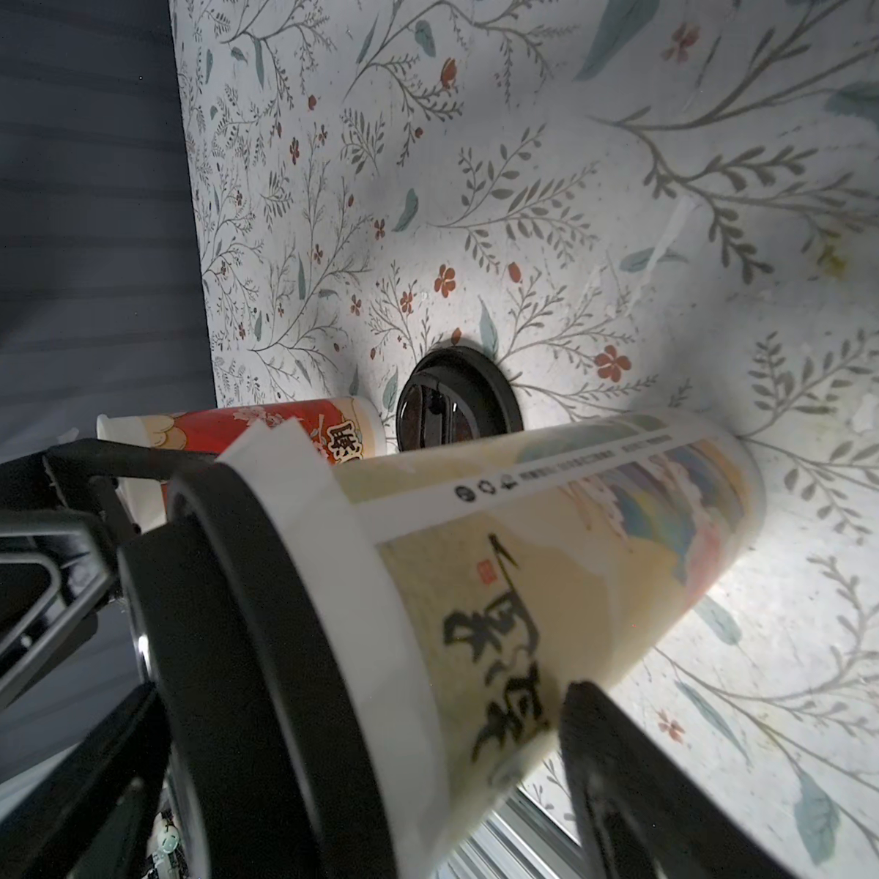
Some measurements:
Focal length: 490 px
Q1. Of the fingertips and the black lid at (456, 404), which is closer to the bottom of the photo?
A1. the fingertips

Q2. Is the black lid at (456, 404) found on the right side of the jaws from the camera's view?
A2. yes

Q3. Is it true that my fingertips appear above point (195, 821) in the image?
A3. yes

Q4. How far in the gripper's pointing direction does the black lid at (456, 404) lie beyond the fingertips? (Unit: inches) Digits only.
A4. 6.8

